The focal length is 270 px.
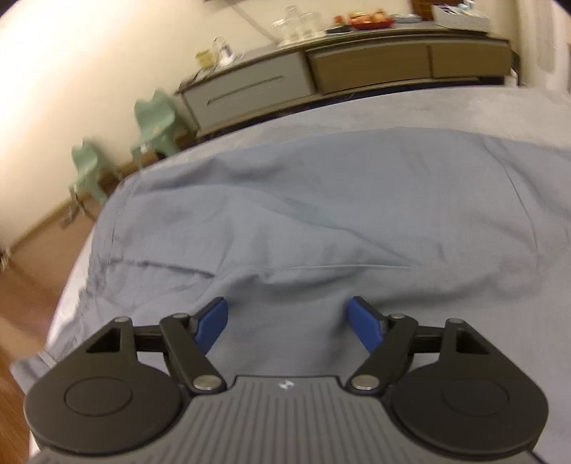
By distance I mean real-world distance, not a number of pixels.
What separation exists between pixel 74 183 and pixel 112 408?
88.79 inches

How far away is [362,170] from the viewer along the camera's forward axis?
20.9 cm

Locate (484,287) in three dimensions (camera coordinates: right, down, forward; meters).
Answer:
(0.125, 0.028, 0.134)

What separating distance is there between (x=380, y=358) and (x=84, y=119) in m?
2.305

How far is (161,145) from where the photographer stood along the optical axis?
1331 millimetres

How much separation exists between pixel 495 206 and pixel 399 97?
0.248 metres

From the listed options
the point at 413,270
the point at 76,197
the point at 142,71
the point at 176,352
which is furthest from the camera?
the point at 76,197

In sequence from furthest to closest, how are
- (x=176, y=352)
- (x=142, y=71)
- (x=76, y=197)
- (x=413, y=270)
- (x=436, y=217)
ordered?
1. (x=76, y=197)
2. (x=142, y=71)
3. (x=436, y=217)
4. (x=413, y=270)
5. (x=176, y=352)

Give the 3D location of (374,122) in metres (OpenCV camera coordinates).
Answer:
(0.107, -0.149, 0.293)

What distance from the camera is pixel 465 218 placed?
16.8cm

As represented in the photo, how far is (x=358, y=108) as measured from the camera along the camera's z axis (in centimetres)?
32.9

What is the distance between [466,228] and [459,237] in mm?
11

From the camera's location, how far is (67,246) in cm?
155.7

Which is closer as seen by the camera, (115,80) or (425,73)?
(425,73)

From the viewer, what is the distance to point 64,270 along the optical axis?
1.355 m

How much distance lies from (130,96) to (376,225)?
1913 mm

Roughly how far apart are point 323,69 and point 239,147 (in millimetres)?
965

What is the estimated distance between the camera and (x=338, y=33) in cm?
94.8

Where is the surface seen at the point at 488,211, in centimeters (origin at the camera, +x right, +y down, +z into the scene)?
(15.5, -2.4, 16.2)

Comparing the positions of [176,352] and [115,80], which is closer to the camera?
[176,352]

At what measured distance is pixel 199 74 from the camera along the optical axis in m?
1.189

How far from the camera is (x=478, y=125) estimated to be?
9.30 inches
